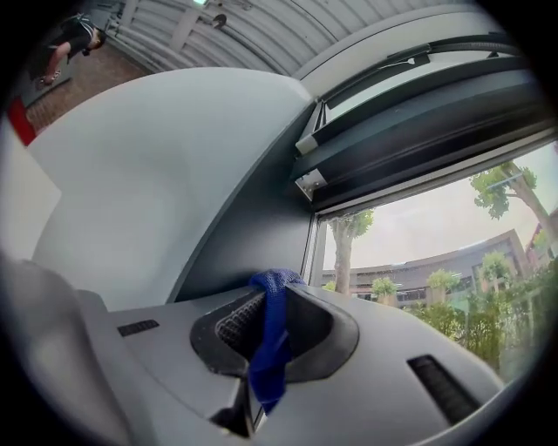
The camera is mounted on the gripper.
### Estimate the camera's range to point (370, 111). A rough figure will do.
Close to 131 millimeters.

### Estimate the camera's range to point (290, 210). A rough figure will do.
Close to 173 millimeters.

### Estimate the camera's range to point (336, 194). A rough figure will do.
Close to 190 millimeters.

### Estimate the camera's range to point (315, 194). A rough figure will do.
Close to 217 millimeters.

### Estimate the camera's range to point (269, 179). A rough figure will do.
Close to 159 millimeters.

